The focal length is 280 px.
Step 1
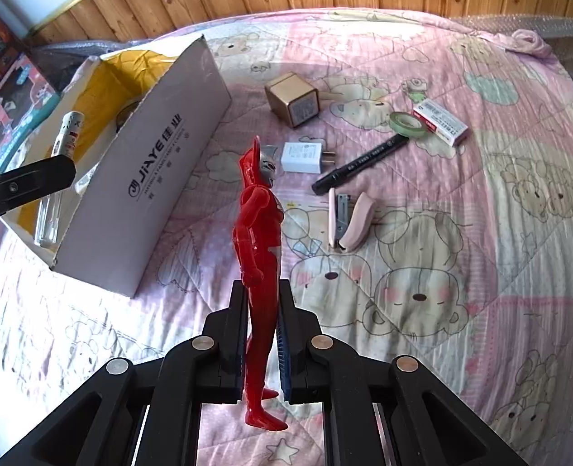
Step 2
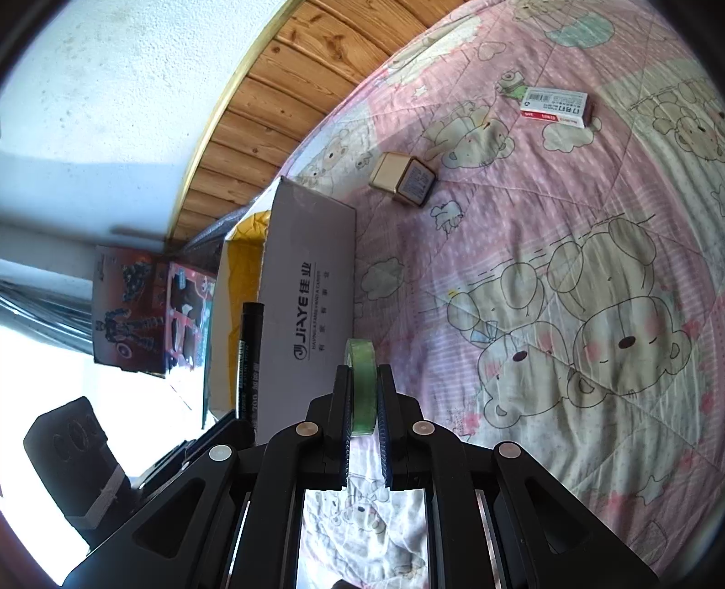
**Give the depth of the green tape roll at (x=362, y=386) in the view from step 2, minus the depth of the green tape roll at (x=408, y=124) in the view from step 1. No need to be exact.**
-19 centimetres

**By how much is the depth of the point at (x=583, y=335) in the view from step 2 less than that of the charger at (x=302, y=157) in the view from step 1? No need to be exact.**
14 centimetres

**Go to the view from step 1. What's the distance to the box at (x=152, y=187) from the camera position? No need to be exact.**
27 centimetres

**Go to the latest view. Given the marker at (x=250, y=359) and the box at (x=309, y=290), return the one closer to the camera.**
the marker

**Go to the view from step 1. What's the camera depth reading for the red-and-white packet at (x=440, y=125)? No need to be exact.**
28 centimetres

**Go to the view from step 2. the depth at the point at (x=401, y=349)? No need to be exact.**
28 centimetres

